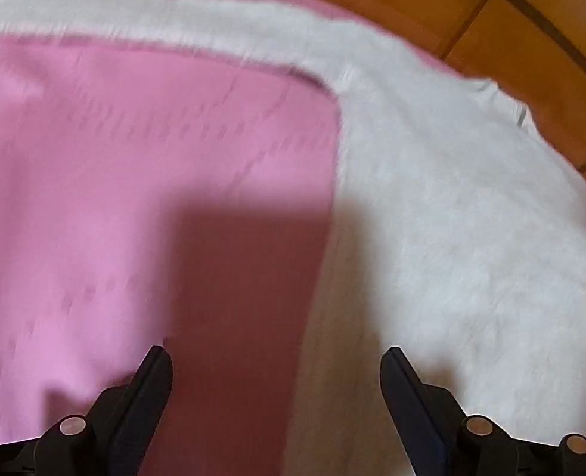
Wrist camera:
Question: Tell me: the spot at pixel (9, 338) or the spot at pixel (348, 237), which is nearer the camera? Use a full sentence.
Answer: When the spot at pixel (9, 338) and the spot at pixel (348, 237) are compared by distance to the camera, the closer is the spot at pixel (9, 338).

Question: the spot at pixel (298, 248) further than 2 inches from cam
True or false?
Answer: True.

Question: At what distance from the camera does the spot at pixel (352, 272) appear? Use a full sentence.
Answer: From the look of it, the spot at pixel (352, 272) is 5.8 inches from the camera.

